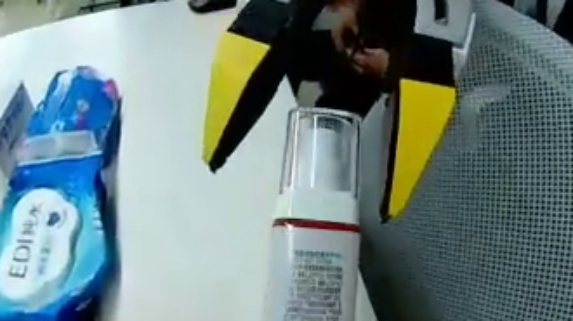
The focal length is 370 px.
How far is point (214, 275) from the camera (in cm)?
27.9
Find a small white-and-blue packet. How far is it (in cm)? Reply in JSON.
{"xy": [7, 120], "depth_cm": 30.3}
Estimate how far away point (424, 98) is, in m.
0.117
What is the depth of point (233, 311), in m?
0.261
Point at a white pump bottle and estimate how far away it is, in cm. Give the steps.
Position in the image: (306, 302)
Edge pixels: (266, 286), (356, 295)
Apparent span = √((356 - 266)² + (295 - 286)²) = 90 px
Real span ≈ 2.6 cm
Depth = focal length · real span / apparent span = 370 · 2.6 / 90 = 10.7 cm
